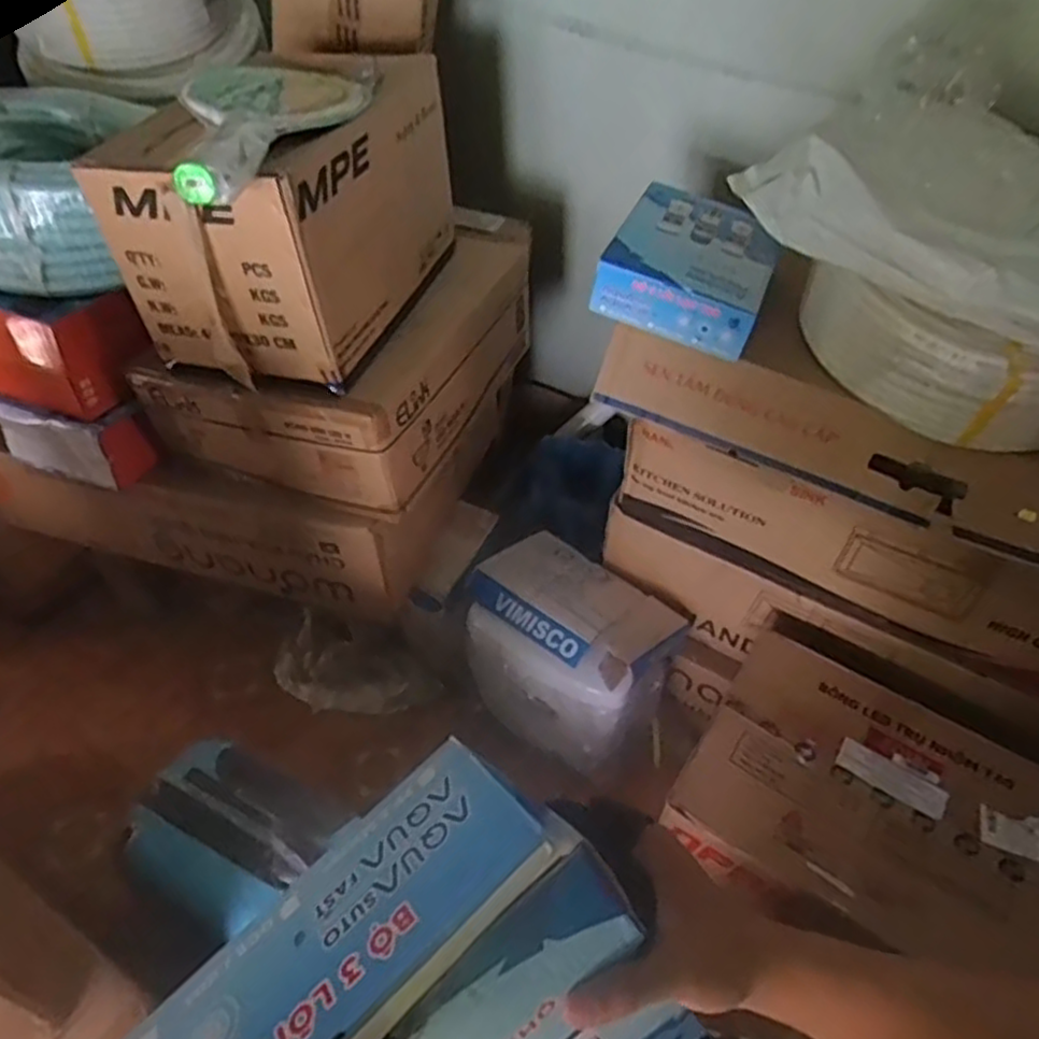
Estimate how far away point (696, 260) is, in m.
1.083
